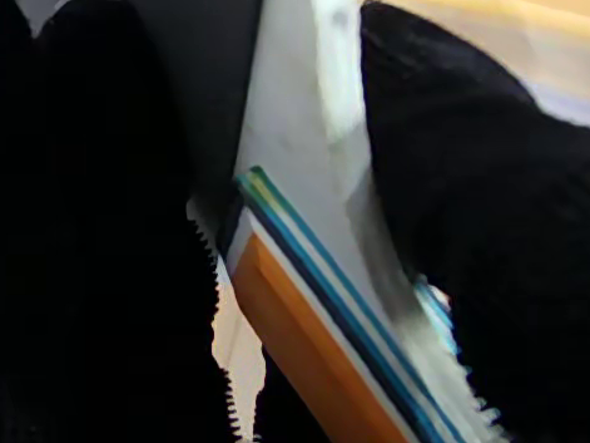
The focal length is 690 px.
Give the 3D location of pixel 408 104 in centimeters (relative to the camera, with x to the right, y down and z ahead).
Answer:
(1.3, -1.4, 8.4)

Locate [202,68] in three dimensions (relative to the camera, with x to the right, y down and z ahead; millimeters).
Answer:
(-13, -21, 91)

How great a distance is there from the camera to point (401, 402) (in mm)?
91

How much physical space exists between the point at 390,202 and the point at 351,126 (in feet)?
0.04

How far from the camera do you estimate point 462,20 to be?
56.0 cm

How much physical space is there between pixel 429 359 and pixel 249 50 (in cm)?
4.3

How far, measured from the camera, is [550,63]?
56.2 centimetres

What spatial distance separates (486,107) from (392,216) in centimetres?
1.6

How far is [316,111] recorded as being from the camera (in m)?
0.08

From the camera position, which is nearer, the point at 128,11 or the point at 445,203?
the point at 445,203

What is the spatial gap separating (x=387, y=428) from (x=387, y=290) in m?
0.02

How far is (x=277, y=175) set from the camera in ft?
0.29

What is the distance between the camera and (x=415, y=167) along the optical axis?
0.262 ft

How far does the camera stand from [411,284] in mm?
86

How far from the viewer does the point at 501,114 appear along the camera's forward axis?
8.0cm
